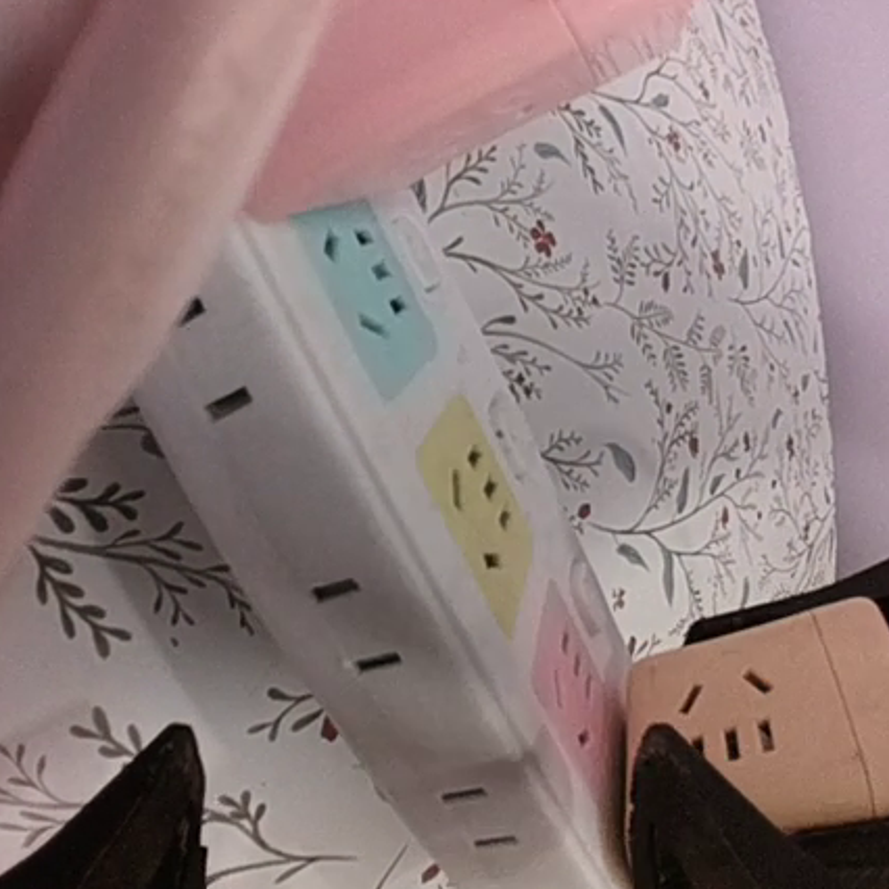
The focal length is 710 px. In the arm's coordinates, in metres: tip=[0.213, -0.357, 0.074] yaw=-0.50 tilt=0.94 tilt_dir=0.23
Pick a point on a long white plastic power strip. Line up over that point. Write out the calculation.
Long white plastic power strip: pixel (332, 412)
Where the gripper would land: (367, 751)
Error right in the image ≈ -0.016 m
Error up in the image ≈ 0.050 m
Image right, in the arm's axes = (cos(yaw), sin(yaw)) = (cos(-0.50), sin(-0.50)) = (0.878, -0.479)
Image up, in the arm's axes = (-sin(yaw), cos(yaw)) = (0.479, 0.878)
Move = error right × image right + error up × image up = -0.016 × (0.878, -0.479) + 0.050 × (0.479, 0.878) = (0.010, 0.052) m
New position = tip + move = (0.213, -0.357) + (0.010, 0.052) = (0.223, -0.305) m
Length of the move = √(0.010² + 0.052²) = 0.053 m
Lined up before moving (within 0.02 m)? 0.053 ≥ 0.02, so no
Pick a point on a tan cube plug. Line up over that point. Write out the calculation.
Tan cube plug: pixel (802, 704)
Where the gripper would land: (367, 751)
Error right in the image ≈ 0.062 m
Error up in the image ≈ -0.001 m
Image right, in the arm's axes = (cos(yaw), sin(yaw)) = (cos(-0.50), sin(-0.50)) = (0.878, -0.479)
Image up, in the arm's axes = (-sin(yaw), cos(yaw)) = (0.479, 0.878)
Move = error right × image right + error up × image up = 0.062 × (0.878, -0.479) + (-0.001) × (0.479, 0.878) = (0.054, -0.031) m
New position = tip + move = (0.213, -0.357) + (0.054, -0.031) = (0.267, -0.388) m
Length of the move = √(0.054² + (-0.031)²) = 0.062 m
Lined up before moving (within 0.02 m)? 0.062 ≥ 0.02, so no
